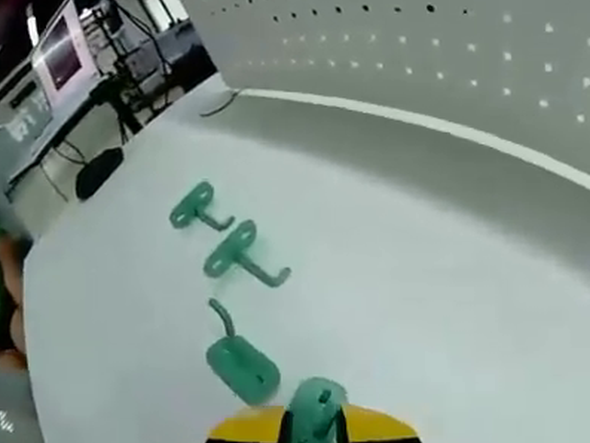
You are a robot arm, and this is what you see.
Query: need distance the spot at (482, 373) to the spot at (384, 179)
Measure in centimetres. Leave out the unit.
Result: 14.1
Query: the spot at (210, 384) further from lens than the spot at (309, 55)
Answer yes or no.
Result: no
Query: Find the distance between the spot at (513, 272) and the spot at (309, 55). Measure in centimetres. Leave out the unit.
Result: 25.0
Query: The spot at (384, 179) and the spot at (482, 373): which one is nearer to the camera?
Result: spot at (482, 373)
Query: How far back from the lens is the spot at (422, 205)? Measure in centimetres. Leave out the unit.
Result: 18.4
